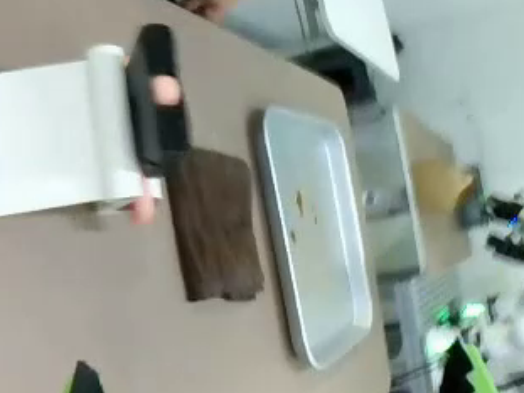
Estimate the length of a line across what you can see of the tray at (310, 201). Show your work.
Actual span ~ 36.7 cm
Opposite edges: (293, 111), (339, 358)
Span in pixels = sqrt((339 - 293)**2 + (358 - 111)**2) = 251 px
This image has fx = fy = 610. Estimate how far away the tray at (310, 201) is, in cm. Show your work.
Distance from the camera = focal length * actual span / span in pixels = 610 * 36.7 / 251 = 89.2 cm
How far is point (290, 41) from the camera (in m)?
3.284
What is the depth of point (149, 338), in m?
0.534
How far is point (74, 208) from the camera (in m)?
0.480
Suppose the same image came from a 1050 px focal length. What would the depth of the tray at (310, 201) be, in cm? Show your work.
Distance from the camera = focal length * actual span / span in pixels = 1050 * 36.7 / 251 = 153.5 cm
